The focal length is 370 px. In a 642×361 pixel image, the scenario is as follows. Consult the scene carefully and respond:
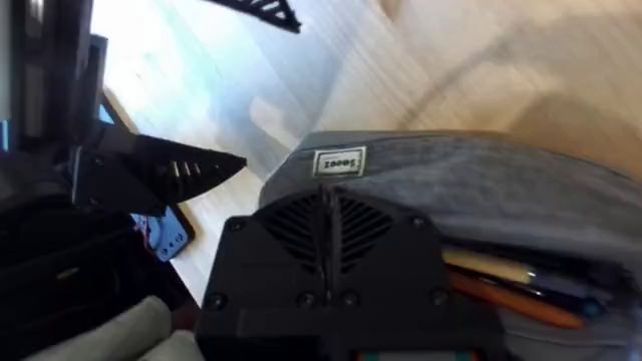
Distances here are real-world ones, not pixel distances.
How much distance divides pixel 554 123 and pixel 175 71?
31.4 centimetres

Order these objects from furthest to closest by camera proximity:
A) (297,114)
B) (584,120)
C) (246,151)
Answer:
(246,151)
(297,114)
(584,120)

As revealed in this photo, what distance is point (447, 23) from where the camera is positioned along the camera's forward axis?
225mm

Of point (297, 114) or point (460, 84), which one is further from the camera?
point (297, 114)

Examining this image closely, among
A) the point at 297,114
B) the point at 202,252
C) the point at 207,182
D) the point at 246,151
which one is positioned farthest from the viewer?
the point at 202,252

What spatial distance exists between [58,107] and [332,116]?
0.553 feet

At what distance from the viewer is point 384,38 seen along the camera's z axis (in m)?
0.245

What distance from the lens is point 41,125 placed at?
18.2 cm

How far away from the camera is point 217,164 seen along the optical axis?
0.257 meters

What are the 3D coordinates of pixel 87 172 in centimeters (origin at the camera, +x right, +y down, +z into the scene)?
(-13.7, -0.2, 21.2)

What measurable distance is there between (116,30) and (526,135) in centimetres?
38.8

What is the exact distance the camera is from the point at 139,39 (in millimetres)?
361

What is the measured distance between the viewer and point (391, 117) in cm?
25.6

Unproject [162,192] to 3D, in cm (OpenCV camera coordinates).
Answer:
(-10.8, 1.1, 24.2)

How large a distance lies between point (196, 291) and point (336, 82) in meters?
0.303

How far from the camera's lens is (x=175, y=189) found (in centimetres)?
24.7

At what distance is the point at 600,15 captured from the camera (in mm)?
190

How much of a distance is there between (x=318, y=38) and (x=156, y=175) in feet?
0.485

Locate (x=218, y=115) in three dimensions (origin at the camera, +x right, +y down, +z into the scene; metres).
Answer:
(-0.098, -0.055, 0.335)

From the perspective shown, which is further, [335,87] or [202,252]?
[202,252]

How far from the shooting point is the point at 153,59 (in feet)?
1.177

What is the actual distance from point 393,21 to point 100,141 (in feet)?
0.645

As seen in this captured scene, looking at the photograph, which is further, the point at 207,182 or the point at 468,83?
the point at 207,182
